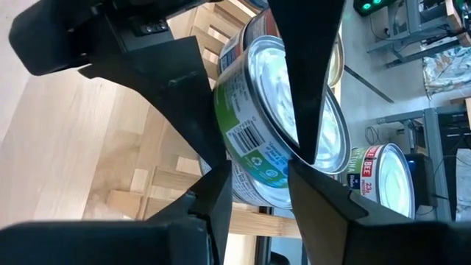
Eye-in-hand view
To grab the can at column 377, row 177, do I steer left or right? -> With the gripper as reference, the can at column 377, row 177 sits to the right.
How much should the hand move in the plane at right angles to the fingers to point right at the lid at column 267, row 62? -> The alignment correction needed for the lid at column 267, row 62 in the gripper frame is 7 mm to the right and 46 mm up.
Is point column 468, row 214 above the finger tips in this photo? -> No.
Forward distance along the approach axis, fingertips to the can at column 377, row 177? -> In the pointing direction, the distance still to close between the jaws and the can at column 377, row 177 is 77 mm.
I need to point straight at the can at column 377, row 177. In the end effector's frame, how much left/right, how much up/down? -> The in-plane displacement from the gripper axis to the can at column 377, row 177 amounts to 109 mm to the right and 48 mm down.
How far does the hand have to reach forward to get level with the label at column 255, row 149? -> Along where the gripper points, the separation between its tips and the label at column 255, row 149 is 13 mm.
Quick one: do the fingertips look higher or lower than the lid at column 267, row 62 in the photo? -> In the photo, the fingertips appear lower than the lid at column 267, row 62.
